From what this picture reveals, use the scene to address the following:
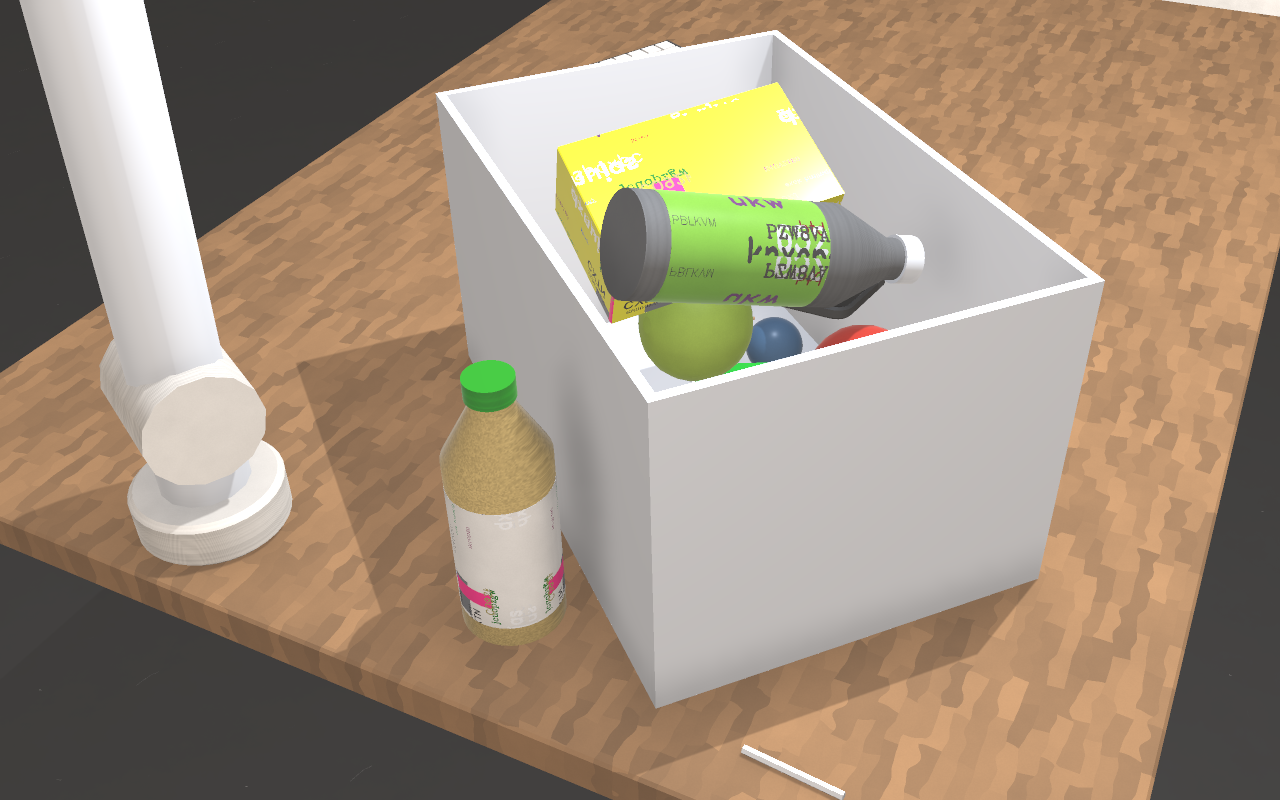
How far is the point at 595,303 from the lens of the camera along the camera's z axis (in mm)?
1044

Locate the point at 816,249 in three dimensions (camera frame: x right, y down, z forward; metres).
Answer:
(0.100, -0.086, 0.749)

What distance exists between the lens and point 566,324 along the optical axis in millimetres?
723

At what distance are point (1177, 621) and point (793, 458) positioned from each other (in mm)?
291

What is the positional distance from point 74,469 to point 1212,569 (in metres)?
1.745

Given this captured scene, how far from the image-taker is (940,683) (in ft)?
2.497

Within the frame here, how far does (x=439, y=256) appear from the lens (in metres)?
1.154

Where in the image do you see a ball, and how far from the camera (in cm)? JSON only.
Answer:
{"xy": [774, 340], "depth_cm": 97.1}

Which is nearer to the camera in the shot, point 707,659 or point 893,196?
point 707,659

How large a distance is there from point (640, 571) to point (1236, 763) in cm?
140.4

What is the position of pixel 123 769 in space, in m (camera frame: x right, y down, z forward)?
(-0.714, 0.511, 1.820)

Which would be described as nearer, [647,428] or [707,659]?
[647,428]

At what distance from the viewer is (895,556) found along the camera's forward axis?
757 mm

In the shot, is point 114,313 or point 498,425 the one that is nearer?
point 498,425

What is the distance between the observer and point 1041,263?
73.0 centimetres

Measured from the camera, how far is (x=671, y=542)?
0.678m

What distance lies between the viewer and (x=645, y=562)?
693 millimetres

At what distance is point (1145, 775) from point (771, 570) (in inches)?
8.96
